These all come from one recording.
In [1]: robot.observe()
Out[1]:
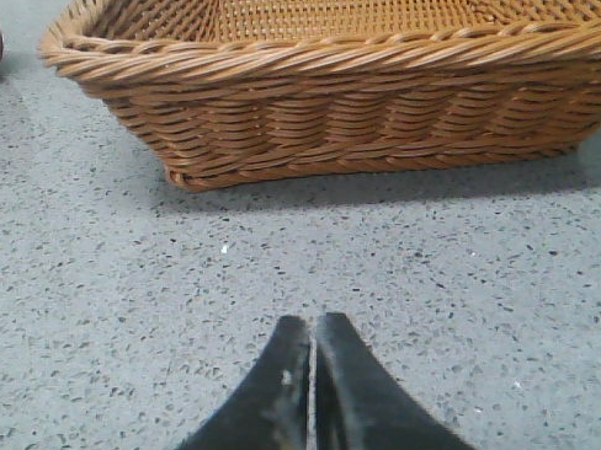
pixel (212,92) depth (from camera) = 0.200 m
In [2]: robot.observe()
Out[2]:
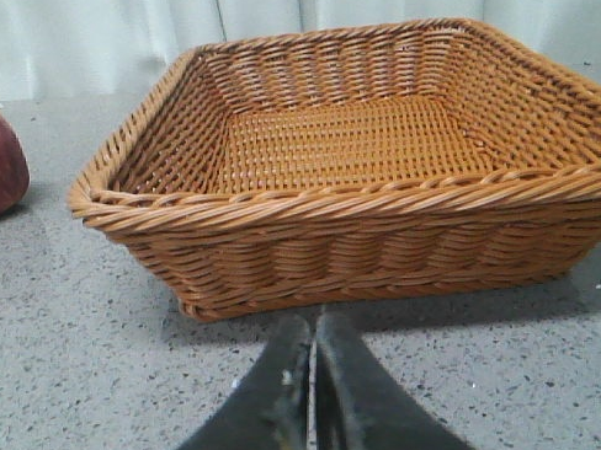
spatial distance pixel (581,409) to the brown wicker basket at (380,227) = 0.090 m
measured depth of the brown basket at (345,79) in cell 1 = 0.197 m
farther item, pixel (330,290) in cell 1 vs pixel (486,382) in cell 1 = Pixel (330,290) in cell 1
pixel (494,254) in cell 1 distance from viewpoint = 0.207 m
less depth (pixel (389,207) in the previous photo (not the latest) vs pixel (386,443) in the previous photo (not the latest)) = Pixel (386,443) in the previous photo (not the latest)
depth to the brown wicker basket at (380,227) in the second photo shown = 0.222 m
